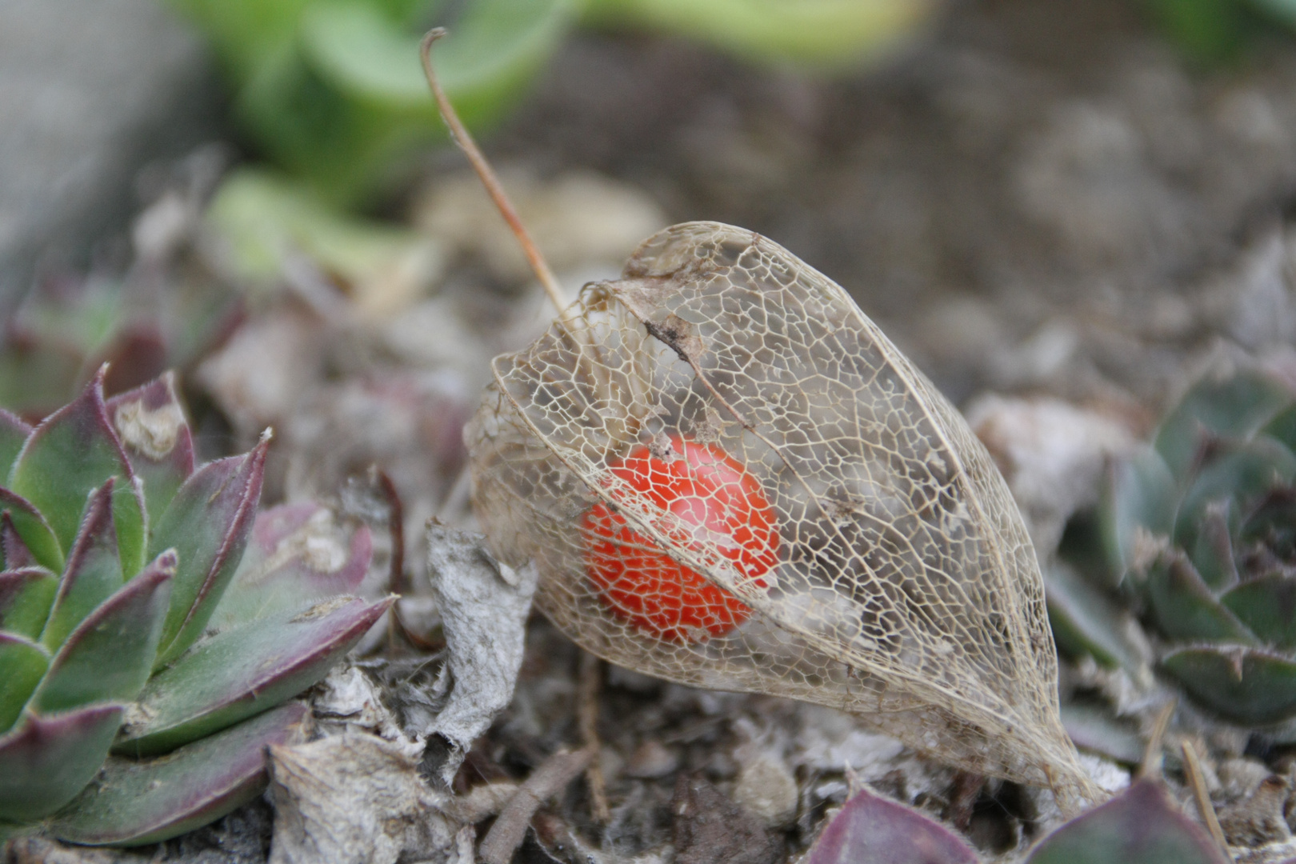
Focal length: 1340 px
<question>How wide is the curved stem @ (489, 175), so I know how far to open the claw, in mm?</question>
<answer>1 millimetre.</answer>
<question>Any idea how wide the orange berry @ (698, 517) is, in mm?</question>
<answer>13 millimetres.</answer>
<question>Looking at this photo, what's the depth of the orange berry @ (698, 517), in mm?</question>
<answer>88 millimetres.</answer>
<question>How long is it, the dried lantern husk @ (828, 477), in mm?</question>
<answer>48 millimetres.</answer>
